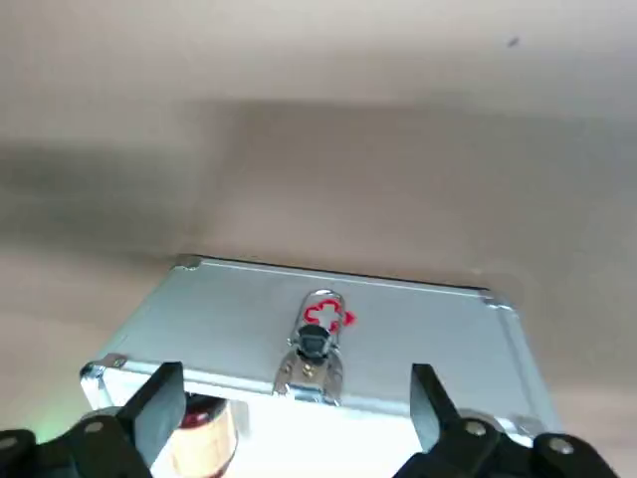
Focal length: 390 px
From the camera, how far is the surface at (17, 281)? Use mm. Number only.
357
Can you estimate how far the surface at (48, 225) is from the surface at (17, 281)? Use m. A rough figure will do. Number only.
0.09
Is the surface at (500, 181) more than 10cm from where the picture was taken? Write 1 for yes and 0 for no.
1
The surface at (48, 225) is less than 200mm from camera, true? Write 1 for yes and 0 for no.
0
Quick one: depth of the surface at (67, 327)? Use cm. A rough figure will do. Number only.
38
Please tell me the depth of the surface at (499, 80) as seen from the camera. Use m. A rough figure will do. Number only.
0.21
